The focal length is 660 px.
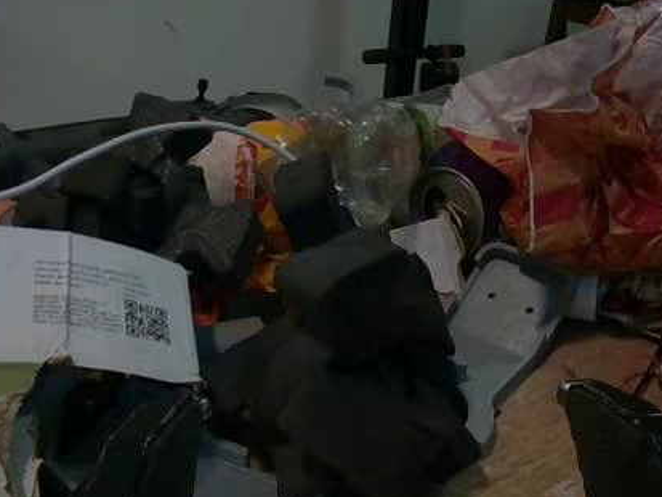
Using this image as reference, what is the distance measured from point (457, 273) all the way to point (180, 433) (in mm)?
246

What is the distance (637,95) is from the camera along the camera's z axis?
26.9 centimetres

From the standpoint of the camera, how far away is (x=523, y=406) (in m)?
0.273

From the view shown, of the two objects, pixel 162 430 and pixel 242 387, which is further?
pixel 242 387

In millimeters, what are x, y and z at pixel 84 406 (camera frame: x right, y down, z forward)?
(-83, 53, 212)

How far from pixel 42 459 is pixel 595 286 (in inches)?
9.10

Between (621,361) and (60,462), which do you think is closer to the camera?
(60,462)

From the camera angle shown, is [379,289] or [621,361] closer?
[379,289]

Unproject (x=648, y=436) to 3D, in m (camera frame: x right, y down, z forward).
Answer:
(0.041, 0.024, 0.082)

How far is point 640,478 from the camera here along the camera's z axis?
0.082 meters

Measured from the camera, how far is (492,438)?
254mm

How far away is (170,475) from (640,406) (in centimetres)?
6.6

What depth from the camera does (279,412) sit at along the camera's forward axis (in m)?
0.185

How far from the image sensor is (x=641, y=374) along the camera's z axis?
27.1 centimetres

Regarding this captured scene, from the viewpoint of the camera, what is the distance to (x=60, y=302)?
0.188 m

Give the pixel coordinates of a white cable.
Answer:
(74, 159)

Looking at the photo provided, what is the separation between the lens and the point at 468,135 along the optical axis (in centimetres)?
31.2

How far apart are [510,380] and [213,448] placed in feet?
0.401
